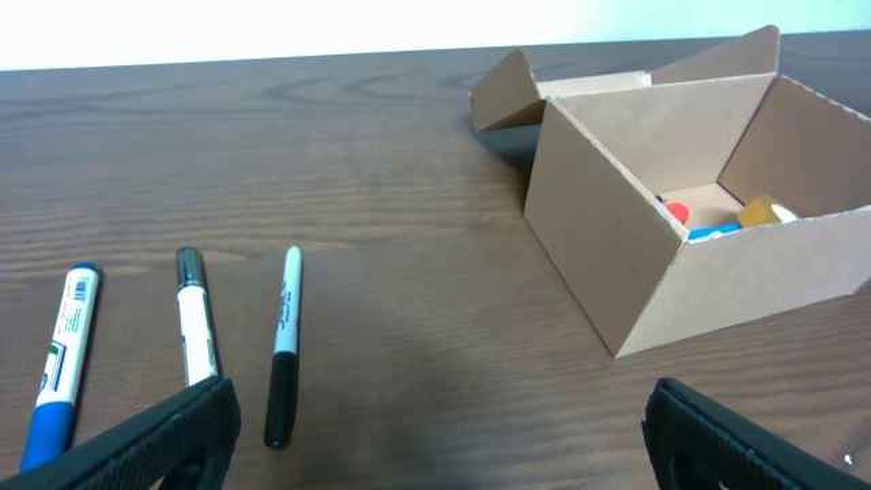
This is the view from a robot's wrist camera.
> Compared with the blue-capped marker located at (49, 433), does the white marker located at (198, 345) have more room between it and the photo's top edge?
no
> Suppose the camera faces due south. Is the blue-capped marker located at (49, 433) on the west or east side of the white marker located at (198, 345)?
east
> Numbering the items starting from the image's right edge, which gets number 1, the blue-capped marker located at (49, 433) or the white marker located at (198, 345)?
the white marker
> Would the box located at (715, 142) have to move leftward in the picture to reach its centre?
yes
